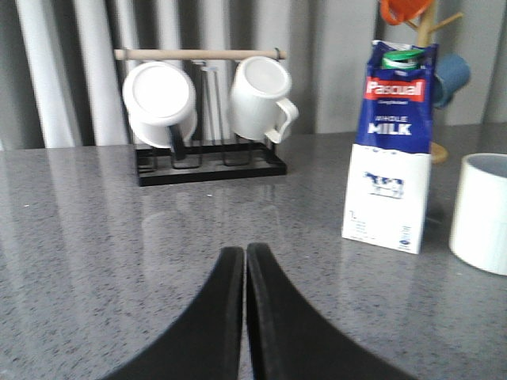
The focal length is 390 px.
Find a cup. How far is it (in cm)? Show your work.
Pixel: (478, 241)
Opposite edges: (478, 153), (478, 267)
Apparent size = 267 - 153 = 114 px
True size ≈ 11.3 cm
Depth = focal length · true size / apparent size = 390 · 11.3 / 114 = 38.7 cm
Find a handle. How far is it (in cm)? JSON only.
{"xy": [291, 111], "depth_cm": 53.3}
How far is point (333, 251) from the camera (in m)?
0.403
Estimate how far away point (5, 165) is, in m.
0.619
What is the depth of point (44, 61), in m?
0.645
